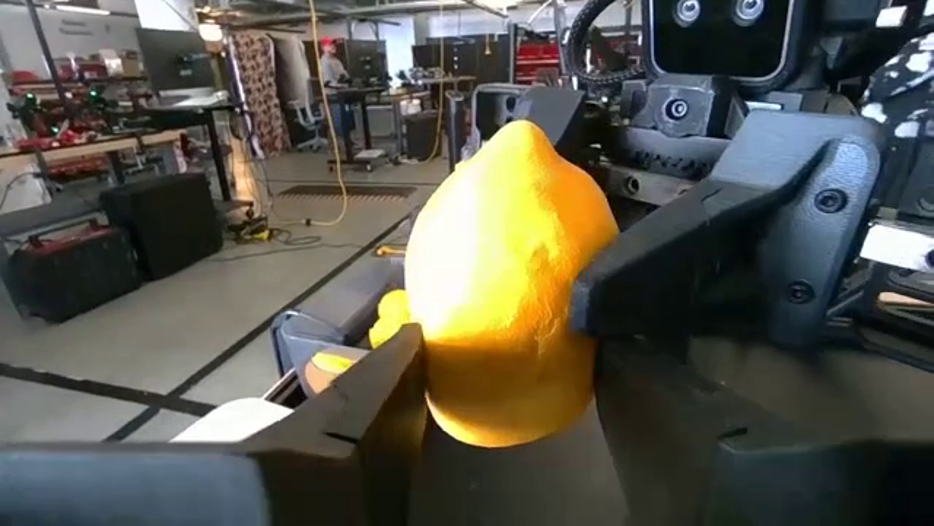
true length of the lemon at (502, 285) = 7.4 cm
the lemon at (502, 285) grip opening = 3.8 cm
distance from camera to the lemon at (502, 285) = 9.4 cm
